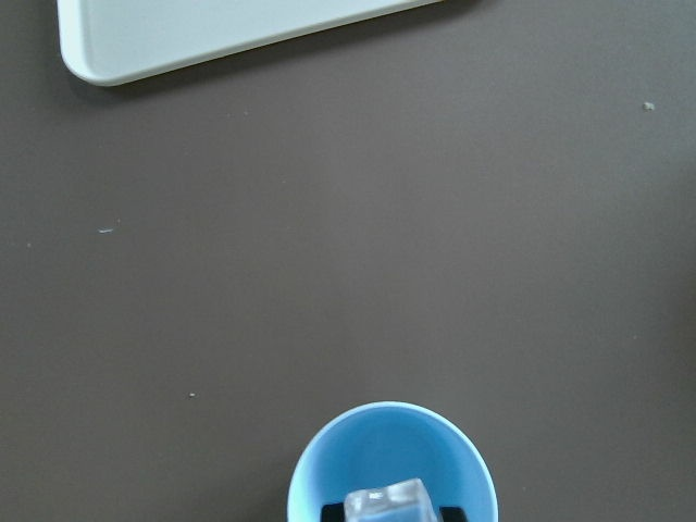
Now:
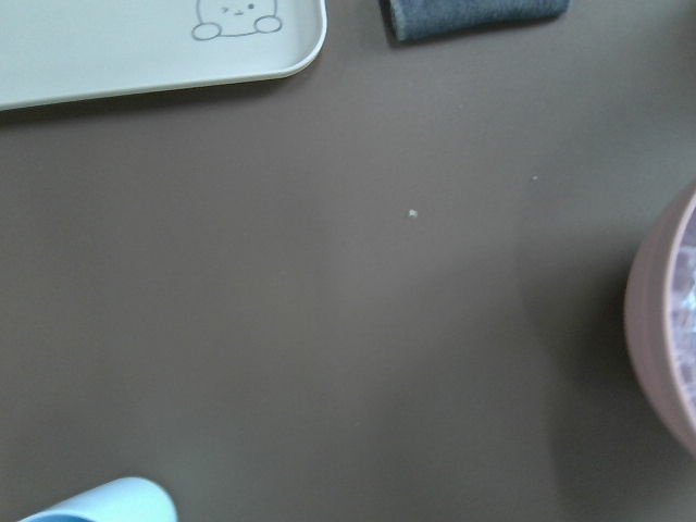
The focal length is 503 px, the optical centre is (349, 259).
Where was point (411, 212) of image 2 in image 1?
[647, 105]
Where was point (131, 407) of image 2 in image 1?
[370, 339]
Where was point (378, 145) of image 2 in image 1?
[597, 42]
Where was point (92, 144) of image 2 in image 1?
[297, 81]
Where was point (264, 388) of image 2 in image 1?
[516, 306]
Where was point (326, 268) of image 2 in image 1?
[563, 172]
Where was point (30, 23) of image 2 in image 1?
out of view
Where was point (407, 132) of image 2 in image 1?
[625, 25]
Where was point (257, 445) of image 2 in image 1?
[518, 370]
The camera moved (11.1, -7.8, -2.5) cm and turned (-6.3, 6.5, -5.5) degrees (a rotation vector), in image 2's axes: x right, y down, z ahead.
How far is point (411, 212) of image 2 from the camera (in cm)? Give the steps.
Match in image 1: (647, 105)
Lens distortion: small
With the camera's turn undone = (647, 105) rotated by (6.3, -6.5, 5.5) degrees = (599, 80)
Shift in x = 599 − 411 = 188 px
Pixels from centre = 599 − 349 = 250 px
Depth = (focal length × move right − pixels from centre × move ahead) / shift = (503 × 11.1 − 250 × (-2.5)) / 188 = (5583.3 − (-625)) / 188 = 6208.3 / 188 = 33.0 cm
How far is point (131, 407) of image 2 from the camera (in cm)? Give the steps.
Match in image 1: (370, 339)
Lens distortion: small
With the camera's turn undone = (370, 339) rotated by (6.3, -6.5, 5.5) degrees = (308, 282)
Shift in x = 308 − 131 = 177 px
Pixels from centre = 308 − 349 = -41 px
Depth = (focal length × move right − pixels from centre × move ahead) / shift = (503 × 11.1 − (-41) × (-2.5)) / 177 = (5583.3 − 102.5) / 177 = 5480.8 / 177 = 31.0 cm
